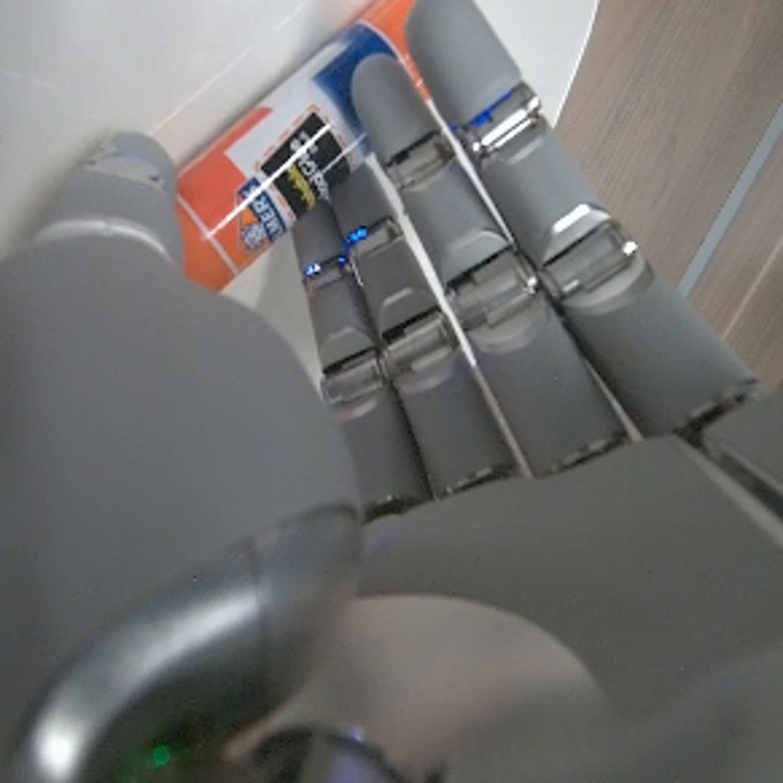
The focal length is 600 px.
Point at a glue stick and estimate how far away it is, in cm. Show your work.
Location: (283, 154)
Edges: (269, 92), (341, 175)
Apparent size = √((341 - 269)² + (175 - 92)²) = 110 px
True size ≈ 2.6 cm
Depth = focal length × true size / apparent size = 600 × 2.6 / 110 = 14.2 cm
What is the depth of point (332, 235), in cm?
13.9
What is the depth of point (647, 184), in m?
0.27
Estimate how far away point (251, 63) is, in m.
0.15
